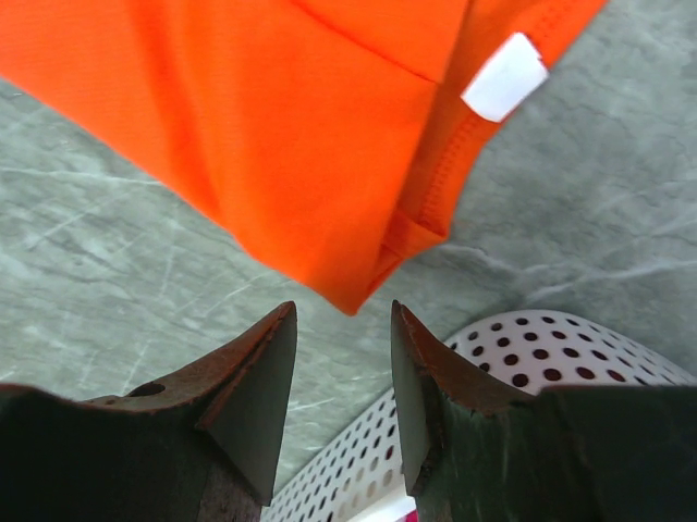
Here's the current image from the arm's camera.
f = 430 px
**how far is the spot at column 211, row 153 from the spot at column 208, row 469 in real life
I need it in millimetres. Number only.**
107

**how far away is the spot at column 325, row 119 from the camera in this shot
I need it in millimetres. Number only.**
134

**What's the z-distance of the spot at column 679, row 97 from the camera, in millimetres? Number only.**
152

